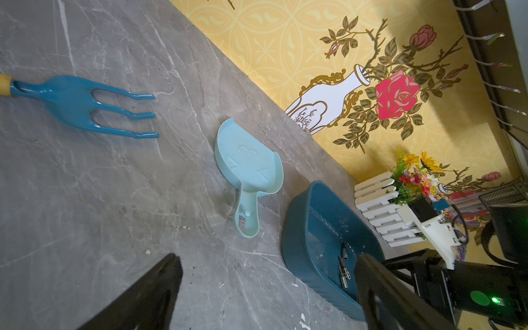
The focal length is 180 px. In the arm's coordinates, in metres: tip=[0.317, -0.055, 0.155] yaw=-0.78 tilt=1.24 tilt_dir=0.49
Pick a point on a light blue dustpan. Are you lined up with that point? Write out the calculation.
Light blue dustpan: pixel (250, 165)
Where the gripper would land if it went straight down: (169, 288)
Gap right in the image: about 0.089 m
Gap up in the image: about 0.184 m
Image right, in the arm's axes = (cos(yaw), sin(yaw)) = (cos(-0.78), sin(-0.78)) = (0.711, -0.703)
Image up, in the arm's axes = (-sin(yaw), cos(yaw)) = (0.703, 0.711)
Move = gap right * image right + gap up * image up = 0.089 * (0.711, -0.703) + 0.184 * (0.703, 0.711) = (0.193, 0.068) m
New position = tip + move = (0.317, -0.055) + (0.193, 0.068) = (0.510, 0.013) m
Distance to move = sqrt(0.193^2 + 0.068^2) = 0.205 m
Lined up (within 0.02 m)? 0.205 >= 0.02, so no
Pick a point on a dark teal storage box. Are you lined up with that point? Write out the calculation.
Dark teal storage box: pixel (323, 223)
Where the gripper would land if it went straight down: (169, 288)
Gap right in the image: about 0.293 m
Gap up in the image: about 0.127 m
Image right, in the arm's axes = (cos(yaw), sin(yaw)) = (cos(-0.78), sin(-0.78)) = (0.711, -0.703)
Image up, in the arm's axes = (-sin(yaw), cos(yaw)) = (0.703, 0.711)
Move = gap right * image right + gap up * image up = 0.293 * (0.711, -0.703) + 0.127 * (0.703, 0.711) = (0.298, -0.116) m
New position = tip + move = (0.317, -0.055) + (0.298, -0.116) = (0.615, -0.171) m
Distance to move = sqrt(0.298^2 + (-0.116)^2) = 0.320 m
Lined up (within 0.02 m)? 0.320 >= 0.02, so no
